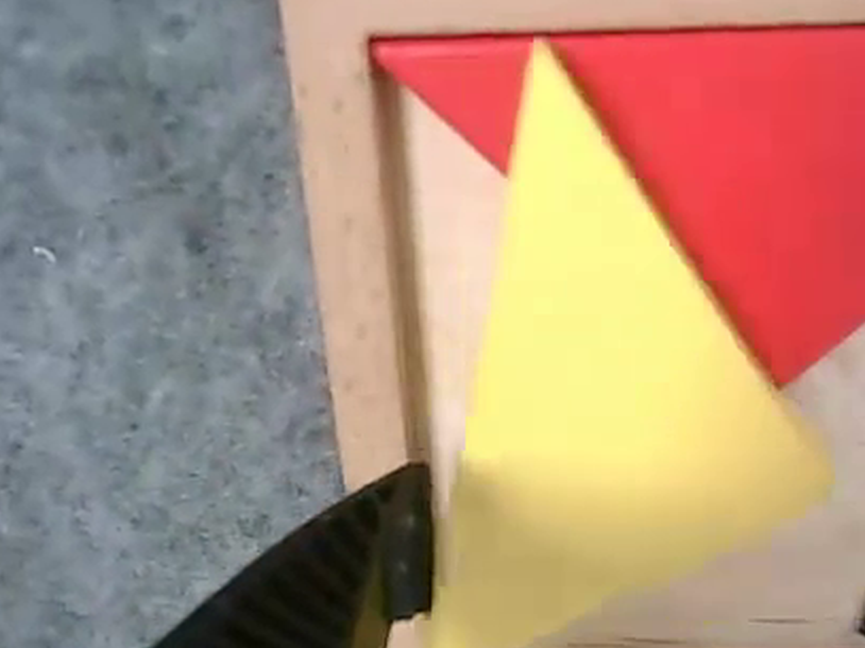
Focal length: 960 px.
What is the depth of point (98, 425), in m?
0.146
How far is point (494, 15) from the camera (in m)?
0.109
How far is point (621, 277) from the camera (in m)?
0.119
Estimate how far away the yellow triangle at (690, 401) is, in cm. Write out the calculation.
True span: about 4.5 cm
Edge pixels: (477, 361), (807, 424)
Apparent span = sqrt((807 - 477)^2 + (424 - 361)^2) = 336 px
Distance = focal length * true span / apparent span = 960 * 4.5 / 336 = 12.9 cm
